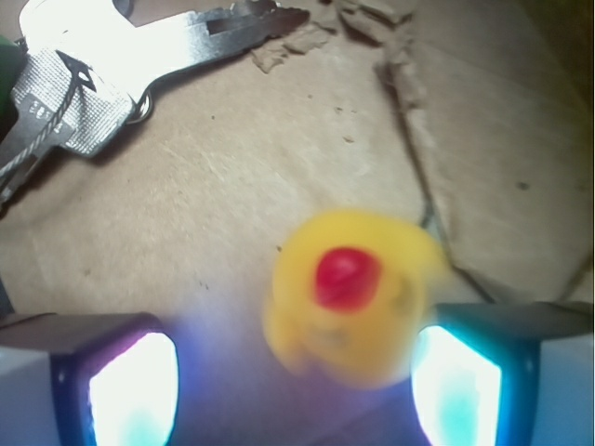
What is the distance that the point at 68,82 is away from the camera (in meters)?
0.064

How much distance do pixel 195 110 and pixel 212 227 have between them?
0.096 ft

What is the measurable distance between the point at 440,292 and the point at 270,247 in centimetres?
4.0

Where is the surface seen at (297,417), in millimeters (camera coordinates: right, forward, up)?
(3, 66, -42)

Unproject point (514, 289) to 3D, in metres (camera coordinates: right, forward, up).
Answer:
(0.055, 0.069, -0.015)

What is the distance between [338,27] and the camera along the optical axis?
7.6 cm

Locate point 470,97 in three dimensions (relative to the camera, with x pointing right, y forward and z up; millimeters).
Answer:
(48, 75, 33)

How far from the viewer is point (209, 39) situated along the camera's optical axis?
7.2 cm

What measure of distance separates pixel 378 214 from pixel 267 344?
0.129ft

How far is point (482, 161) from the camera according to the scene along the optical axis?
73 mm

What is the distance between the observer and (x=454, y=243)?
0.230 ft

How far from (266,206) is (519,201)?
6.2 cm

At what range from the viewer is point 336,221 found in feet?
0.232

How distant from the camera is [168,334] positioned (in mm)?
67

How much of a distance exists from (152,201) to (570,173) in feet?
0.345

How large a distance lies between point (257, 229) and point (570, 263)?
7.8 cm

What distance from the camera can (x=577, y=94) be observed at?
2.91 inches

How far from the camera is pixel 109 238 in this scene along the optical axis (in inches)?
2.71
